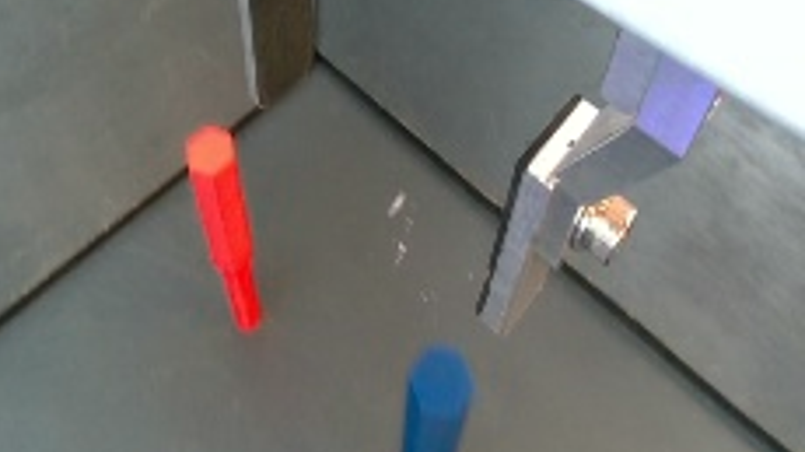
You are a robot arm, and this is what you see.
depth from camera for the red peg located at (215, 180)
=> 23.9 centimeters
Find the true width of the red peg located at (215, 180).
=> 2.0 centimeters
